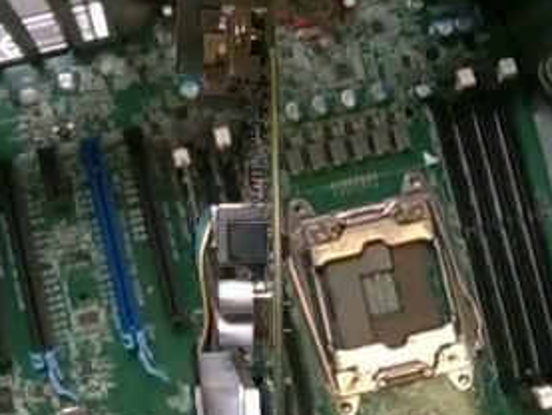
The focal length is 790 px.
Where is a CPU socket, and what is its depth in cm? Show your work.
Pixel: (381, 290)
Edge pixels: (363, 207), (405, 381)
Size in the image = sqrt((405 - 363)^2 + (381 - 207)^2) = 179 px
Actual size ≈ 8.2 cm
Depth = focal length * actual size / size in the image = 790 * 8.2 / 179 = 36.2 cm
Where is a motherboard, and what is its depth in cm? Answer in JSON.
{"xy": [26, 200], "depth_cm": 36.7}
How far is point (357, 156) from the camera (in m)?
0.364
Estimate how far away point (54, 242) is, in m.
0.365
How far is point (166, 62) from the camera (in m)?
0.374
